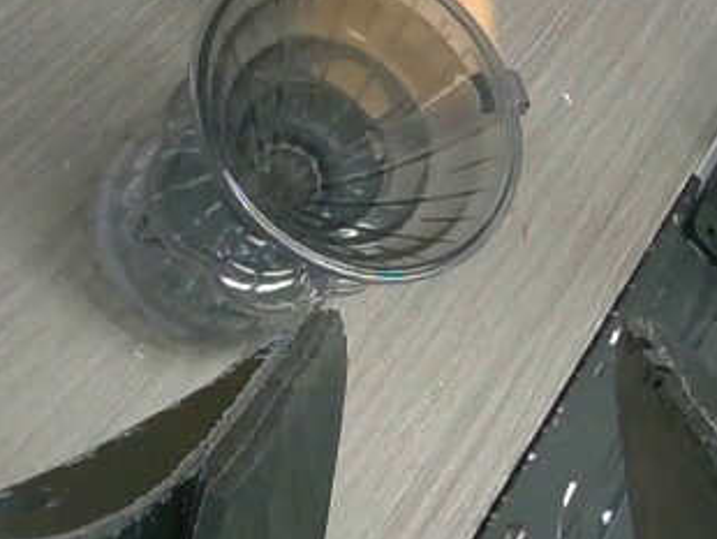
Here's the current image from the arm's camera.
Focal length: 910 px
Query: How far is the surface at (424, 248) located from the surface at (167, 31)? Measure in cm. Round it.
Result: Approx. 21 cm
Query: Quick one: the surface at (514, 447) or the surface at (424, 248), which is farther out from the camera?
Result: The surface at (514, 447)
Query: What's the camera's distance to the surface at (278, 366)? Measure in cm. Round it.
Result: Approx. 12 cm
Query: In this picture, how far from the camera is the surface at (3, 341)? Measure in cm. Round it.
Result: Approx. 38 cm
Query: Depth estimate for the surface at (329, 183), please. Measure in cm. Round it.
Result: Approx. 33 cm
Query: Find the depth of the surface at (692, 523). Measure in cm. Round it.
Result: Approx. 9 cm
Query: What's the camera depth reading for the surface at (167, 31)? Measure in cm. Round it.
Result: Approx. 43 cm
